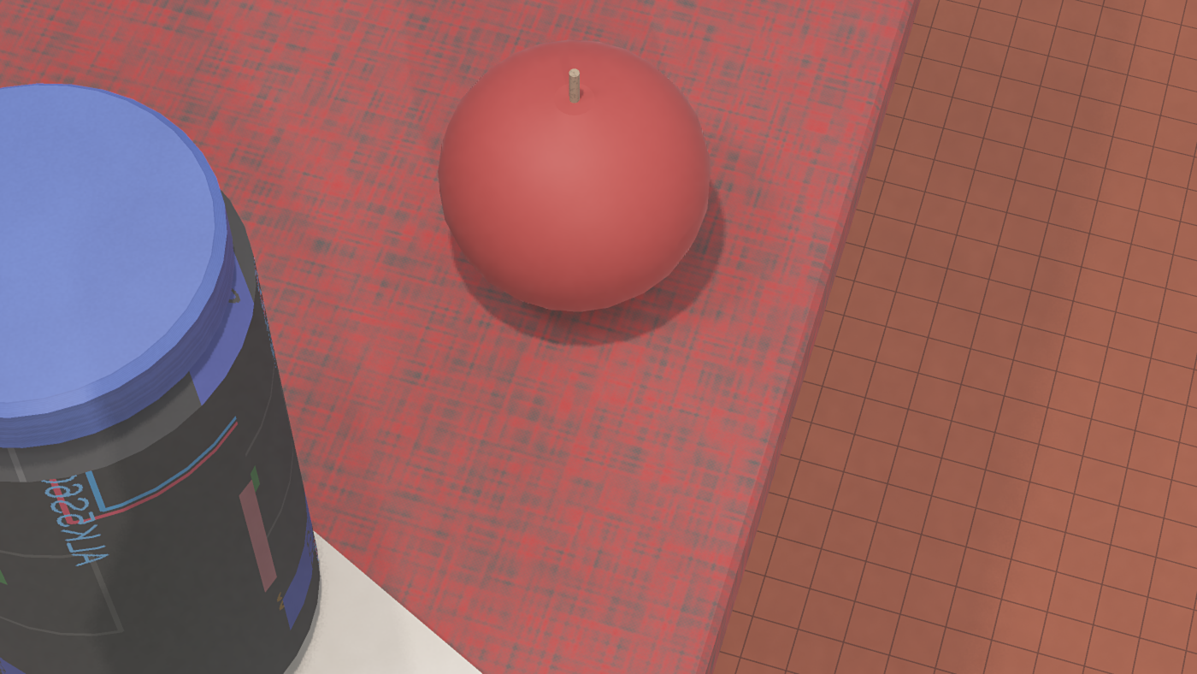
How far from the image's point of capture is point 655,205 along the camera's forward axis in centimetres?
55.6

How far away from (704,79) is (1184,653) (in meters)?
0.695

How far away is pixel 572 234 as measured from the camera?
55.2 centimetres

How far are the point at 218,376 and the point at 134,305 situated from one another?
2.3 cm

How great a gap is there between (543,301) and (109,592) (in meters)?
0.153

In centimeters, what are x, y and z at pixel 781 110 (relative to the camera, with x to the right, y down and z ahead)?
(5.1, -6.3, 63.4)

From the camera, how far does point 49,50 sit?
0.644 metres

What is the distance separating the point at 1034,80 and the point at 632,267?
0.919 metres

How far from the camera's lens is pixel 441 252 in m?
0.608

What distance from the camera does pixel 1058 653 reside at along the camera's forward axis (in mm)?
1226

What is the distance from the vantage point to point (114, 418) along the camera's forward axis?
1.362 feet

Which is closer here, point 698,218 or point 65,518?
point 65,518

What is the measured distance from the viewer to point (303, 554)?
52.1cm

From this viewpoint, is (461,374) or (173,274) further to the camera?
(461,374)

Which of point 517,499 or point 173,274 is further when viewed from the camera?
point 517,499

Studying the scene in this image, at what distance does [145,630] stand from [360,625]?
81 millimetres

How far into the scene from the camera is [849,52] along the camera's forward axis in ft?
2.117

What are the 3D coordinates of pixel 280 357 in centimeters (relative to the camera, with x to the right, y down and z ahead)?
(-8.2, 0.5, 59.1)

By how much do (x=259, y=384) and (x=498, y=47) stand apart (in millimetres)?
217

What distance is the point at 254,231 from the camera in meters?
0.612

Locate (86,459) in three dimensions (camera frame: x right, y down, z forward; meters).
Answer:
(-0.094, 0.022, 0.419)
